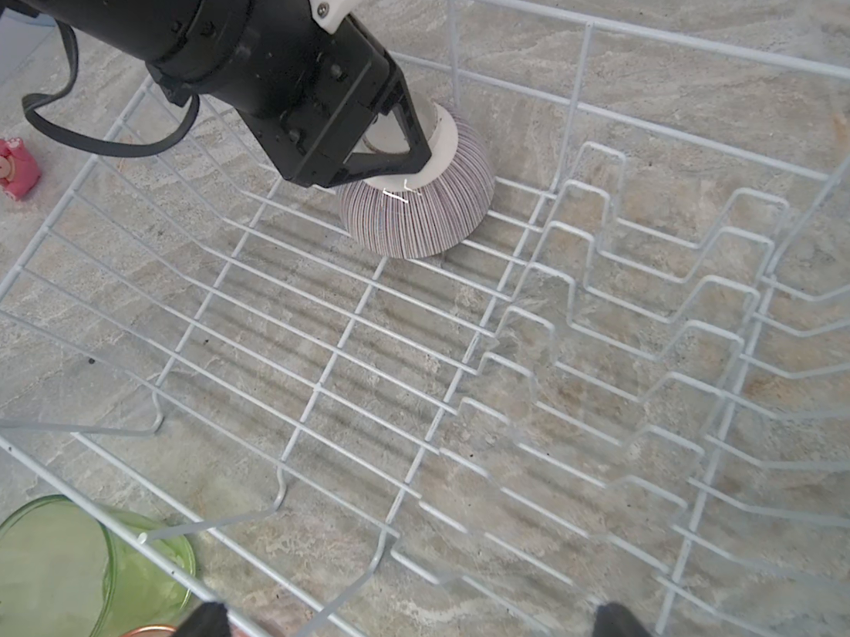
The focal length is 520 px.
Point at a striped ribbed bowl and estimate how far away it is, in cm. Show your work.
Position in the image: (405, 224)
Edges: (362, 243), (485, 150)
Size in pixels = √((485 − 362)² + (243 − 150)²) = 154 px
True size ≈ 9.6 cm
Depth = focal length × true size ÷ size in pixels = 520 × 9.6 ÷ 154 = 32.4 cm
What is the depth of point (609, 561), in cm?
29.5
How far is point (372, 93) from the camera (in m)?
0.223
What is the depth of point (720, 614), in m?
0.261
